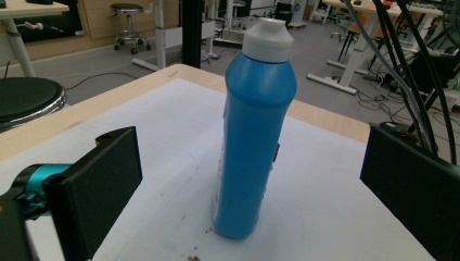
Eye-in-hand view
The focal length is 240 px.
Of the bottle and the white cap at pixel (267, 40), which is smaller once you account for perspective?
white cap
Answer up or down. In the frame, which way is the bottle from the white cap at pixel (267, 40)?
down
